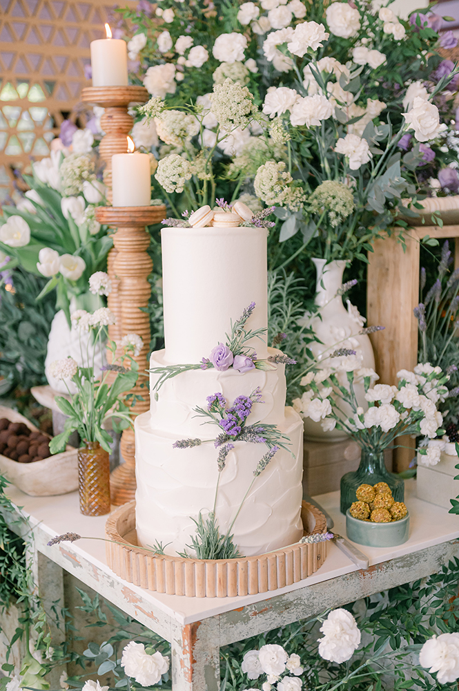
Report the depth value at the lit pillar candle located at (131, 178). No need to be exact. 5ft
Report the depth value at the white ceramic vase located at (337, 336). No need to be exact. 6ft
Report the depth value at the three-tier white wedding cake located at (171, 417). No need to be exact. 5ft
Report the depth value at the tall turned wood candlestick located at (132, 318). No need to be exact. 5ft
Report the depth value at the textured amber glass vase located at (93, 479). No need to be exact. 5ft
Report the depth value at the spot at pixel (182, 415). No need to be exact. 5ft
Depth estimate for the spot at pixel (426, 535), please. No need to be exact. 5ft
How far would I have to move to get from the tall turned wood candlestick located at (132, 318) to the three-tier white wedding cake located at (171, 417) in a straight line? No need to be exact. 1ft
